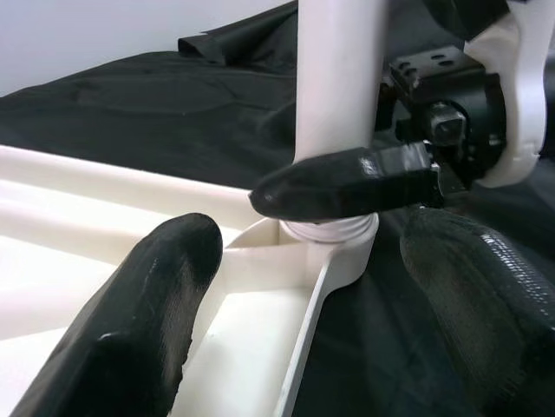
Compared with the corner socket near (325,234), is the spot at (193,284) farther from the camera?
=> No.
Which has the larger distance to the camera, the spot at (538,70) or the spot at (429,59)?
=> spot at (429,59)
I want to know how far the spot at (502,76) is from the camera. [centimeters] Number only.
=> 12.9
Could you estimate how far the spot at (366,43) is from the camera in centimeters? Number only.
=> 13.6
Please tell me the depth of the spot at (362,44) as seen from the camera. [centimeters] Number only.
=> 13.5
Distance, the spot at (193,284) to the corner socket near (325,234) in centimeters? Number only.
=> 10.4
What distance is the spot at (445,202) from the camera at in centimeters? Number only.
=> 14.2
